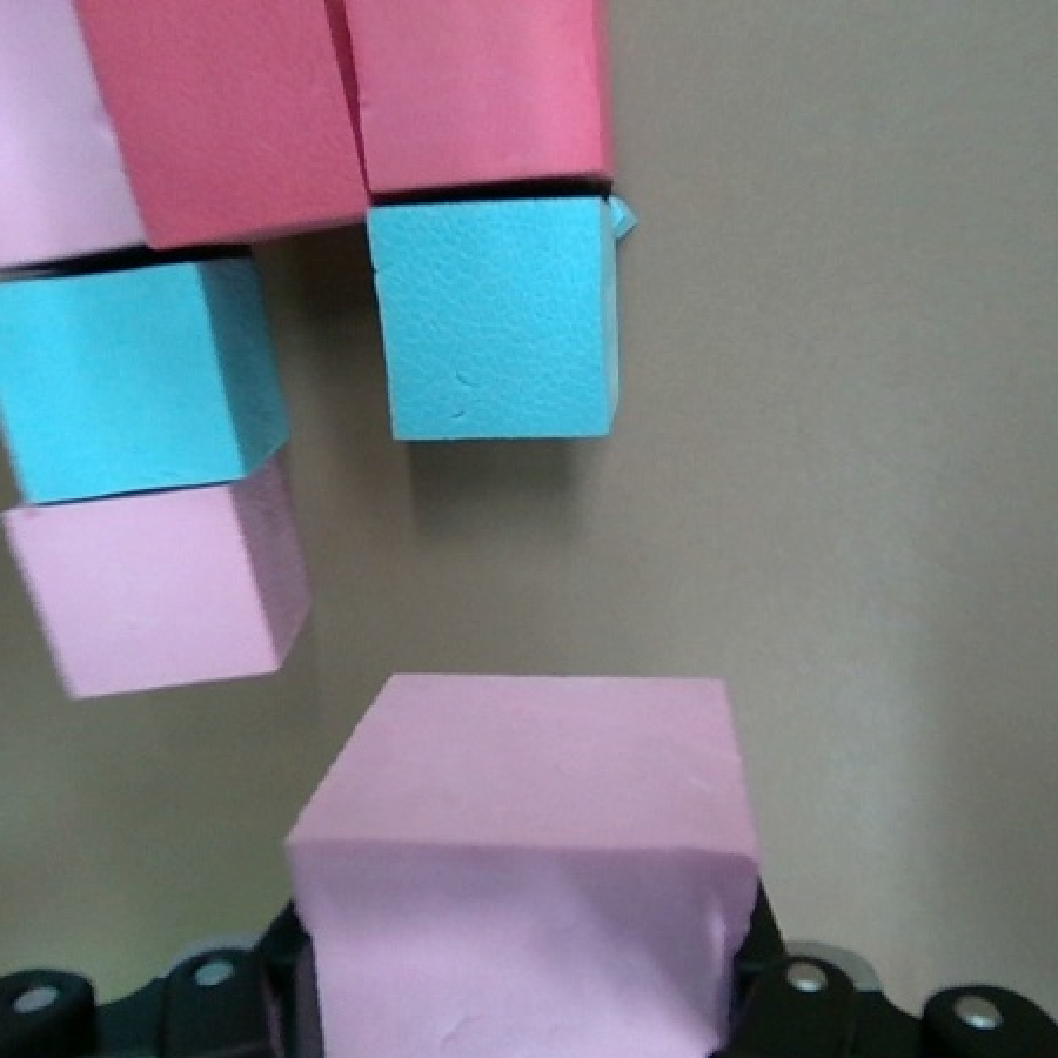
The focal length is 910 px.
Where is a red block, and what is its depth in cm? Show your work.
Position in the image: (226, 92)
Endpoints: (113, 126), (354, 100)
Size in the image = √((354 - 113)² + (126 - 100)²) = 242 px
Physical size ≈ 6.0 cm
Distance from the camera = focal length × physical size / size in the image = 910 × 6.0 / 242 = 22.6 cm
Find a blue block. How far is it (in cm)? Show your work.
Position in the image: (132, 377)
Endpoints: (114, 270), (141, 490)
Size in the image = √((141 - 114)² + (490 - 270)²) = 222 px
Physical size ≈ 5.7 cm
Distance from the camera = focal length × physical size / size in the image = 910 × 5.7 / 222 = 23.4 cm
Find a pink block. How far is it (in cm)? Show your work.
Position in the image: (525, 852)
Endpoints: (297, 901), (753, 901)
Size in the image = 753 - 297 = 456 px
Physical size ≈ 6.1 cm
Distance from the camera = focal length × physical size / size in the image = 910 × 6.1 / 456 = 12.2 cm
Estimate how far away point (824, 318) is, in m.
0.281
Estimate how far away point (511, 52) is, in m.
0.210
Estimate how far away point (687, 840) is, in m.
0.118
